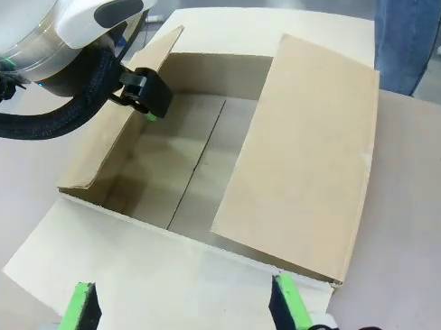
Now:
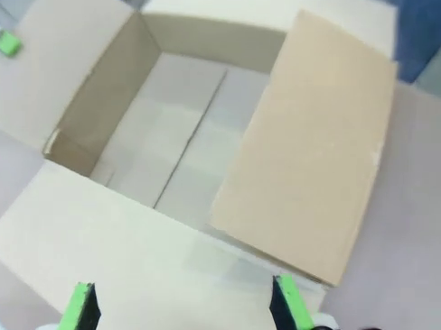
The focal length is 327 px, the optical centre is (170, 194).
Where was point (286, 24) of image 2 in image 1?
[271, 49]
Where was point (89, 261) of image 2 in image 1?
[105, 280]
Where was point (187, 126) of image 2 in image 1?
[192, 156]
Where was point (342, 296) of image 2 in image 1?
[352, 300]
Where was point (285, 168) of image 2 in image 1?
[280, 176]
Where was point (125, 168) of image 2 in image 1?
[135, 199]
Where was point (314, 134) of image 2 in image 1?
[305, 143]
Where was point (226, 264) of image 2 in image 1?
[234, 272]
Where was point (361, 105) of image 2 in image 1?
[347, 112]
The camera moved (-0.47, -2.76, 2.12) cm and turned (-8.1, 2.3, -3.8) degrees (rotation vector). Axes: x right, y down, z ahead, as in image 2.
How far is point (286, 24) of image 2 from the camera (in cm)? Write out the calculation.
In image 1: (271, 49)
Lens distortion: too large to triangulate
Depth by eye ≈ 33.0 cm
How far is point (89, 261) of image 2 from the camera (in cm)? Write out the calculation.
In image 1: (105, 280)
Lens distortion: small
Without the rotation = (105, 280) rotated by (8.1, -2.3, 3.8) degrees = (89, 228)
Shift in y = 228 - 261 = -33 px
Pixels from centre = 228 - 194 = 34 px
Depth = (focal length · move down - pixels from centre · move ahead) / shift = (327 · (-2.76) - 34 · 2.12) / (-33) = (-902.52 - 72.08) / (-33) = -974.6 / (-33) = 29.5 cm
